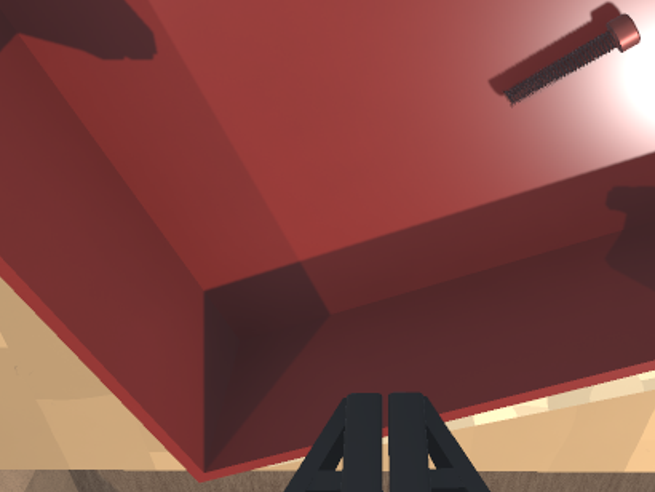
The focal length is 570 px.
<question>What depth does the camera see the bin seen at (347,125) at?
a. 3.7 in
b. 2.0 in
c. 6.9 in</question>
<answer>c</answer>
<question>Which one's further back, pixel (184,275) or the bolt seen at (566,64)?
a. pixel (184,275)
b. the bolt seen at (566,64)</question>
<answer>a</answer>
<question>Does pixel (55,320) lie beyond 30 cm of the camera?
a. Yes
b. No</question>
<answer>b</answer>
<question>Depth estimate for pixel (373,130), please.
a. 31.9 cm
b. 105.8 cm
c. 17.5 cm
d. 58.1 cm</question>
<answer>c</answer>
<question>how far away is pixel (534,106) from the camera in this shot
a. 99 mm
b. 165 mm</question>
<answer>b</answer>
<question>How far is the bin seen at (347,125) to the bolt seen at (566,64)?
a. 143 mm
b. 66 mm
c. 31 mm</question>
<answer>b</answer>
